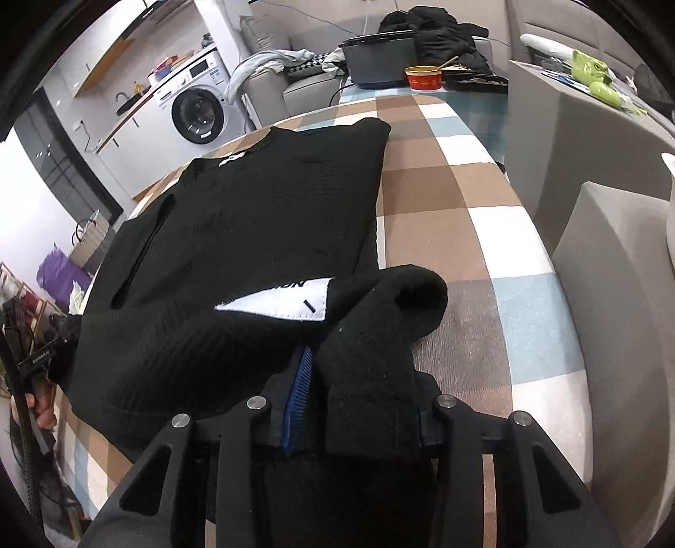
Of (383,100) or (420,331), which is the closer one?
(420,331)

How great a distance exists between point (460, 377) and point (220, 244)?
23.0 centimetres

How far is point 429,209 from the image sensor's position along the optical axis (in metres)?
0.194

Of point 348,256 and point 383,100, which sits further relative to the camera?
point 383,100

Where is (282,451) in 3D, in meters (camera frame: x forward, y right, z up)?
(0.062, -0.019, -0.047)

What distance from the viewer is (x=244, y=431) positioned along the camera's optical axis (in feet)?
0.207

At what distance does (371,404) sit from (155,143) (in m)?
3.069

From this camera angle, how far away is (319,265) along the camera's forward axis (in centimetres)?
18.2

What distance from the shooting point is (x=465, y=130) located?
260 mm

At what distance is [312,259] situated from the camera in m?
0.187

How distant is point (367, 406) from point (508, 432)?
0.049m

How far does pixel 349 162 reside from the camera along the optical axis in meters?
0.243

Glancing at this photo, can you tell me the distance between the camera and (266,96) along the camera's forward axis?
4.344 feet

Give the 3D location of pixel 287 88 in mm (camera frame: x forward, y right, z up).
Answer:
(1372, -426, 1431)

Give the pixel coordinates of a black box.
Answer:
(379, 59)

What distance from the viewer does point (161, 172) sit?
2.100 metres

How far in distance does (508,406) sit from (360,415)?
0.088 m

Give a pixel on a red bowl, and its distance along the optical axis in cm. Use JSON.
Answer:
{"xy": [424, 78], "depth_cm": 64.7}

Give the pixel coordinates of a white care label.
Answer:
[287,301]

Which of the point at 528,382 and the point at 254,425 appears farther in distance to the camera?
the point at 528,382
